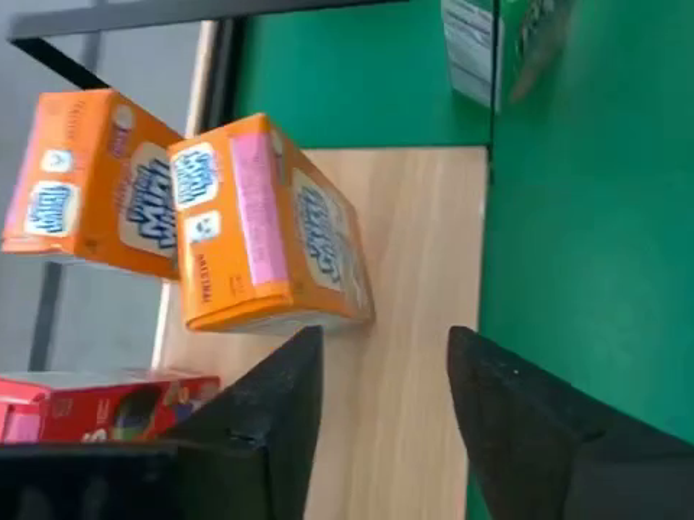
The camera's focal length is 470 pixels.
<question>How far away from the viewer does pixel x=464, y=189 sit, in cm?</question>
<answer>About 26.2cm</answer>
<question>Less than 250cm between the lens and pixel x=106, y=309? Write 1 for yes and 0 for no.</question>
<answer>1</answer>
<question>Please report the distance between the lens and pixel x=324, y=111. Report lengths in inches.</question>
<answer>About 13.5in</answer>
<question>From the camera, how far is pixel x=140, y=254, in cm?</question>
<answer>About 21.6cm</answer>
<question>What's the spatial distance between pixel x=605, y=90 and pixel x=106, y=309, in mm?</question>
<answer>About 1392mm</answer>
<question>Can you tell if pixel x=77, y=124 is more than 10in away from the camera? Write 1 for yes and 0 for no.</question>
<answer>0</answer>
